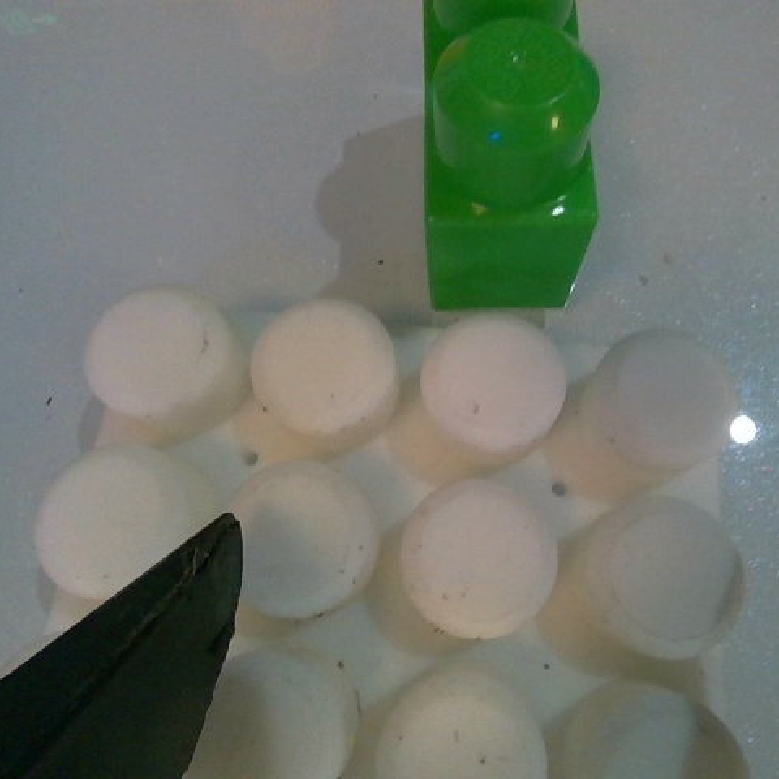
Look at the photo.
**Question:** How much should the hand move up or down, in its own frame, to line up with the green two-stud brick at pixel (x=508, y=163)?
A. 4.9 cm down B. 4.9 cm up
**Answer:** B.

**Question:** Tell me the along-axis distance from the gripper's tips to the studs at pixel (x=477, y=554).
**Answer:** 0.8 cm

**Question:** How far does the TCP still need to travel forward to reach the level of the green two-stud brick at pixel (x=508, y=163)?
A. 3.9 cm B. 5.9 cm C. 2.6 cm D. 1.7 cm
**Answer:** A.

